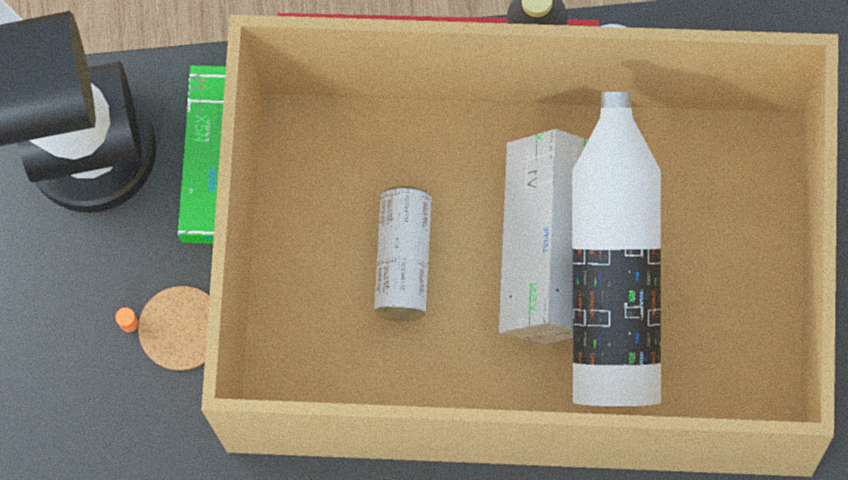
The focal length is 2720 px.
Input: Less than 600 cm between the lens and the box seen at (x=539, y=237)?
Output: yes
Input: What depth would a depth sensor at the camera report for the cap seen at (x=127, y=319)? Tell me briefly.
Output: In this image, the depth of the cap seen at (x=127, y=319) is roughly 282 cm.
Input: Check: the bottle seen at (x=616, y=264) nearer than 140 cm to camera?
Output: no
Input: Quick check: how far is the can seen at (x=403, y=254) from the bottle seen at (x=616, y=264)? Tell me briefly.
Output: Between the can seen at (x=403, y=254) and the bottle seen at (x=616, y=264), the distance is 24 cm.
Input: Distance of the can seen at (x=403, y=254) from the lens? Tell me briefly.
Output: The distance from the camera to the can seen at (x=403, y=254) is 280 cm.
